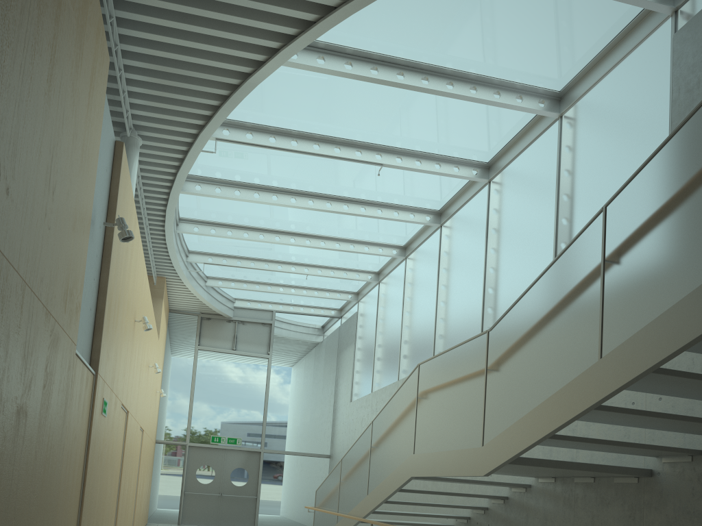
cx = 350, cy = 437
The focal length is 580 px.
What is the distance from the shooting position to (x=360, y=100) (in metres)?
7.10

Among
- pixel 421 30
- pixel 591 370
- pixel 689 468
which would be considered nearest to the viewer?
pixel 591 370

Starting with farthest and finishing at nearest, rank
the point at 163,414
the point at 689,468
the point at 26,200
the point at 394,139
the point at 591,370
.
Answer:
the point at 163,414 → the point at 394,139 → the point at 689,468 → the point at 591,370 → the point at 26,200

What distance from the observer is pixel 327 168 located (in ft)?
28.7

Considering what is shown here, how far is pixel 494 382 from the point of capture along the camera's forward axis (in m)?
4.79

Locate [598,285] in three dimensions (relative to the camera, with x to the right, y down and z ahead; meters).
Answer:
(1.55, -0.95, 3.66)

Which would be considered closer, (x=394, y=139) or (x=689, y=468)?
(x=689, y=468)

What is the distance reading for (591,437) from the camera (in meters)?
5.89

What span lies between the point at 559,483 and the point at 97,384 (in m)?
4.73

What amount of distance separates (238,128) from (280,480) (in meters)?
9.91

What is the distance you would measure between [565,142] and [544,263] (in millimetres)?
1407

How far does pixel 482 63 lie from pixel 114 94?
4.03 metres

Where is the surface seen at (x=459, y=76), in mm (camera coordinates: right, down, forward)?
(1237, -4111, 6629)

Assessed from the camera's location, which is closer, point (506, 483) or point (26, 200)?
point (26, 200)

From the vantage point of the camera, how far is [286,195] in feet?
31.3

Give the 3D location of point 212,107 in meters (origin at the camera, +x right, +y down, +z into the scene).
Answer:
(-1.56, -3.70, 6.53)

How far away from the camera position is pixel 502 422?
15.1ft

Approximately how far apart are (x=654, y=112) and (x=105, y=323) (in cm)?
545

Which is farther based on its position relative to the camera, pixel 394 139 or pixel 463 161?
pixel 463 161

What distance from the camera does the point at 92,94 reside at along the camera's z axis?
3649 mm

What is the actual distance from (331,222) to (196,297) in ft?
16.1

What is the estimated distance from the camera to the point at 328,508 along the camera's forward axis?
9794mm

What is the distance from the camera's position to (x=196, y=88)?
6.13 m
